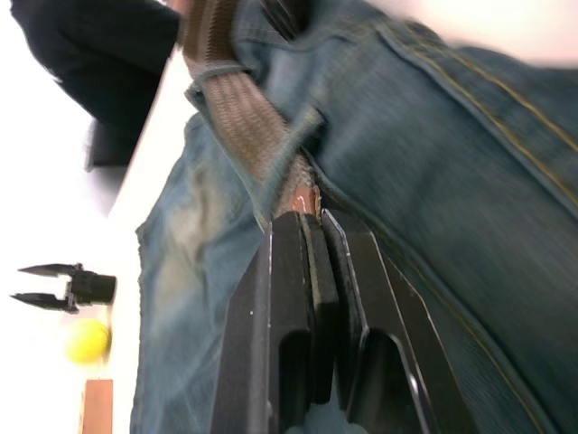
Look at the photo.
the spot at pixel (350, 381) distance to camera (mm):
62
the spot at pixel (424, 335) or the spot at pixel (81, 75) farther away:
spot at pixel (81, 75)
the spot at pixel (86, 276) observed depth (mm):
578
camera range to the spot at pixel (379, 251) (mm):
70
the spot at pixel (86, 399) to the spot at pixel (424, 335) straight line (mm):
576
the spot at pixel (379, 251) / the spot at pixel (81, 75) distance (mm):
1005
